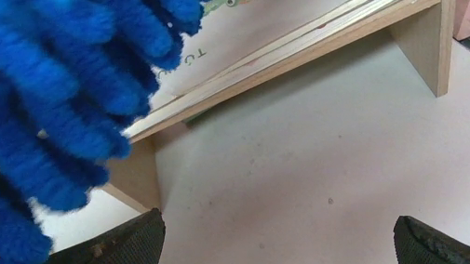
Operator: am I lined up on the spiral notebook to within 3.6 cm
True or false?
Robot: false
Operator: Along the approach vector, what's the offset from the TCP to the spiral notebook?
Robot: 16.4 cm
